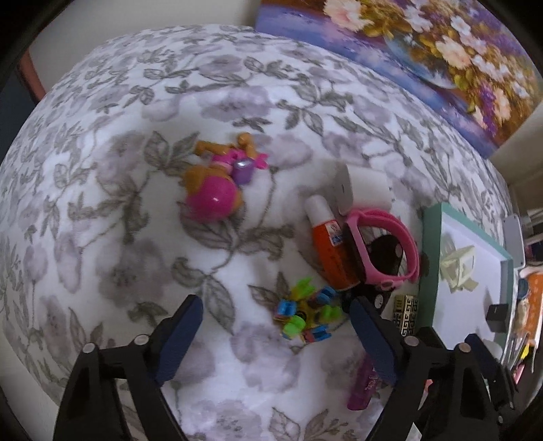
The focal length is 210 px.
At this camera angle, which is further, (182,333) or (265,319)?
(265,319)

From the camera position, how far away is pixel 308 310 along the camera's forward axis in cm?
12.0

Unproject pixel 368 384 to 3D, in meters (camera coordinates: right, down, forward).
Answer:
(0.080, 0.125, 0.133)

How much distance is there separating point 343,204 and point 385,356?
0.405ft

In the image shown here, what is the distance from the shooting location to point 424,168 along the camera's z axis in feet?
0.692

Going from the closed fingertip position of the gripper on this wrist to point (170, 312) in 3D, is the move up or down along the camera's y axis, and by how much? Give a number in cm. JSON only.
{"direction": "down", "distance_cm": 2.1}

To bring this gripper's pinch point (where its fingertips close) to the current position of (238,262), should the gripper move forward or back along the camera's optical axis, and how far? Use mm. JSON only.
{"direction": "forward", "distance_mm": 22}

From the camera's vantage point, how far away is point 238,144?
0.158 meters

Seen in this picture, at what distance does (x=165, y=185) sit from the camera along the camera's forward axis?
156 mm

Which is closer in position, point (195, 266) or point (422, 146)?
point (195, 266)

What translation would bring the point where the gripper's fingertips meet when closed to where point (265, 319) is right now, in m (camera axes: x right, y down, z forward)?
(-0.007, 0.025, 0.015)

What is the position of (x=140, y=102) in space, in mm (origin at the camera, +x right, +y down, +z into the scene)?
(-163, -165, 173)

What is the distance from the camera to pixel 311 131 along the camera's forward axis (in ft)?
0.626

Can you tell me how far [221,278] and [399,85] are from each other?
1.435 ft

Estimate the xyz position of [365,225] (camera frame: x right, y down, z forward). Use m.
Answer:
(0.068, -0.010, 0.147)

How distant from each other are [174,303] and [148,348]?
0.081m

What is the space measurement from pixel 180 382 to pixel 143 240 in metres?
0.118

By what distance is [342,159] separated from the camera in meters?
0.189

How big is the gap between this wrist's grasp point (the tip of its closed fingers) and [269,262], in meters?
0.030

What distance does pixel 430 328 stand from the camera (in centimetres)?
10.5

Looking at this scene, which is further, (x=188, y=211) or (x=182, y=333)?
(x=188, y=211)

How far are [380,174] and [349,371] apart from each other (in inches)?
6.86

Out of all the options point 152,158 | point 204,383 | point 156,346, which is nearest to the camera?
point 156,346

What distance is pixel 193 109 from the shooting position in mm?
176

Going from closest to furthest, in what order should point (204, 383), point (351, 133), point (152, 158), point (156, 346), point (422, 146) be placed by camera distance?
point (156, 346) < point (204, 383) < point (152, 158) < point (351, 133) < point (422, 146)

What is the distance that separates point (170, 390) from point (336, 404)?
0.141 m

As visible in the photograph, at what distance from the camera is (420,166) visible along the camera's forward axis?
0.210 metres
